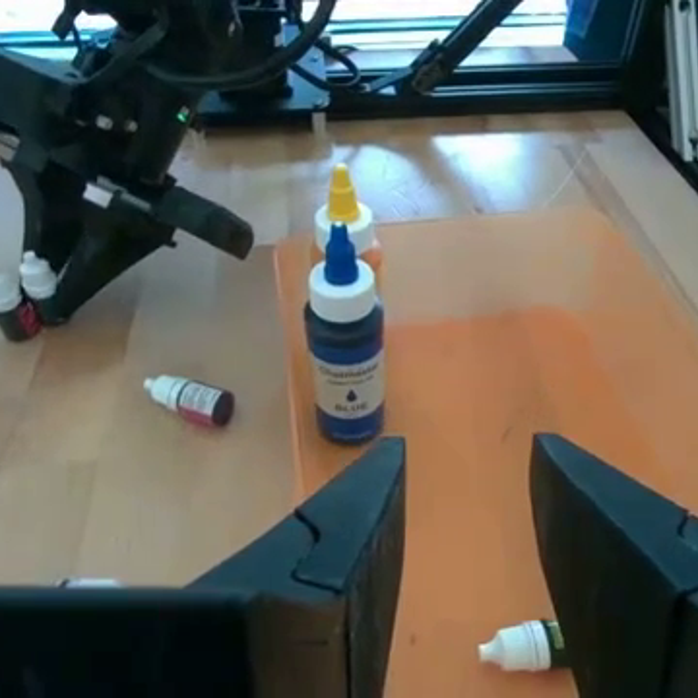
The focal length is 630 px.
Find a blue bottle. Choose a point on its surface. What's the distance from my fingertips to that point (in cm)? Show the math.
Where the fingertips would meet: pixel (471, 466), depth: about 11.0 cm
Blue bottle: pixel (344, 318), depth: about 26.1 cm
Ahead = object depth - fingertip depth = 26.1 - 11.0 = 15.1 cm
Right of the fingertips: about -3.9 cm
Down from the fingertips: about -3.5 cm
Straight-line distance = sqrt(ahead^2 + right^2 + down^2) = sqrt(15.1^2 + (-3.9)^2 + (-3.5)^2) = 16.0 cm
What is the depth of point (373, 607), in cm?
7.2
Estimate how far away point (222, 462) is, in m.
0.308
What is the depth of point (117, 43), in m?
0.310
